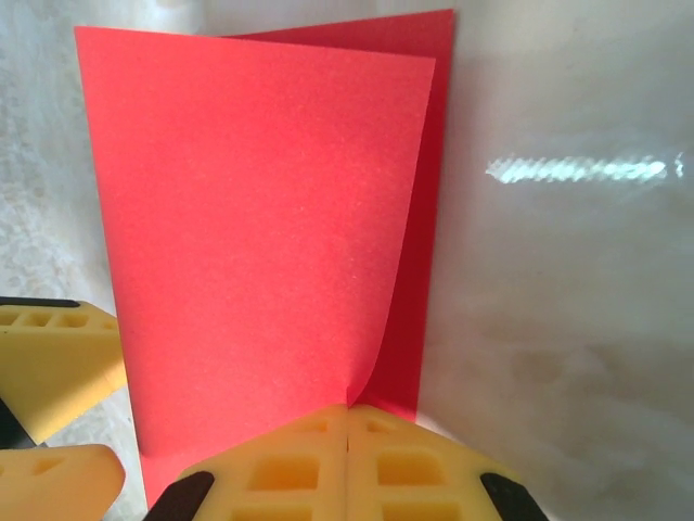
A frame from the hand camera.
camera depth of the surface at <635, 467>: 3 in
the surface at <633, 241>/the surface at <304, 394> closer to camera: the surface at <633, 241>
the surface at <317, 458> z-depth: 3 in
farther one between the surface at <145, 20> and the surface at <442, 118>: the surface at <145, 20>
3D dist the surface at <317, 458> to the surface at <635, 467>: 2 in
